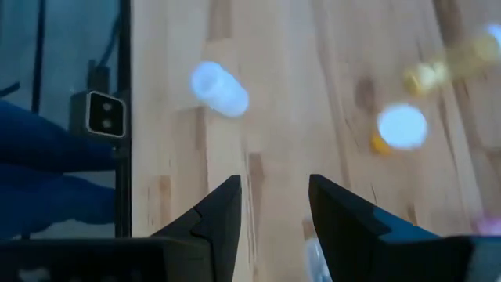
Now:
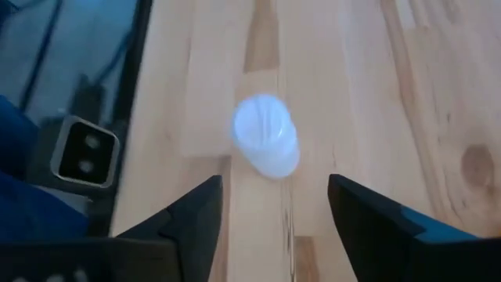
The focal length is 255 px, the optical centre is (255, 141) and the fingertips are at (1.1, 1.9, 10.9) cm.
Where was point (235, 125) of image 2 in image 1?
[195, 83]
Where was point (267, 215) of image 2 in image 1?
[230, 142]
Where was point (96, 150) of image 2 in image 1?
[111, 112]
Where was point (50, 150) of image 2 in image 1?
[82, 114]
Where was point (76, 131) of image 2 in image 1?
[94, 99]
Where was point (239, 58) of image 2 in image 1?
[203, 31]
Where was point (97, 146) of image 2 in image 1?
[110, 108]
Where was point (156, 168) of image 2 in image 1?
[155, 121]
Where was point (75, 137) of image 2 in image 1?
[95, 104]
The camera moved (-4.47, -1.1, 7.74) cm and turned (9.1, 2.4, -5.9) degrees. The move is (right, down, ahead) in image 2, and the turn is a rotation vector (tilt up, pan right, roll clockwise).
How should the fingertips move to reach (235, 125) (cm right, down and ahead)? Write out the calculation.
Match in image 1: (195, 83)
Lens distortion: small
With the camera's turn undone = (195, 83) rotated by (-9.1, -2.4, 5.9) degrees = (189, 118)
Parallax in x = 189 - 235 = -46 px
Pixels from centre = 189 - 255 = -66 px
Depth = (focal length * move right - pixels from centre * move ahead) / parallax = (255 * (-4.47) - (-66) * 7.74) / (-46) = (-1139.85 - (-510.84)) / (-46) = -629.01 / (-46) = 13.7 cm
Right of the camera = (x - centre x) * depth / focal length = (235 - 255) * 13.7 / 255 = -1.1 cm
Down from the camera = (y - centre y) * depth / focal length = (125 - 141) * 13.7 / 255 = -0.9 cm
Offset = (right, down, depth) - fingertips = (-1.1, -0.9, 13.7) - (1.1, 1.9, 10.9) = (-2.2, -2.8, 2.8) cm
Would the fingertips close on that exact spot? no
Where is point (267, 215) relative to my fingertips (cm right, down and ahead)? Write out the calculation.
Match in image 1: (230, 142)
Lens distortion: small
With the camera's turn undone = (230, 142) rotated by (-9.1, -2.4, 5.9) degrees = (217, 180)
Parallax in x = 217 - 267 = -50 px
Pixels from centre = 217 - 255 = -38 px
Depth = (focal length * move right - pixels from centre * move ahead) / parallax = (255 * (-4.47) - (-38) * 7.74) / (-50) = (-1139.85 - (-294.12)) / (-50) = -845.73 / (-50) = 16.9 cm
Right of the camera = (x - centre x) * depth / focal length = (267 - 255) * 16.9 / 255 = 0.8 cm
Down from the camera = (y - centre y) * depth / focal length = (215 - 141) * 16.9 / 255 = 4.9 cm
Offset = (right, down, depth) - fingertips = (0.8, 4.9, 16.9) - (1.1, 1.9, 10.9) = (-0.3, 3.0, 6.0) cm
Would the fingertips close on that exact spot? no
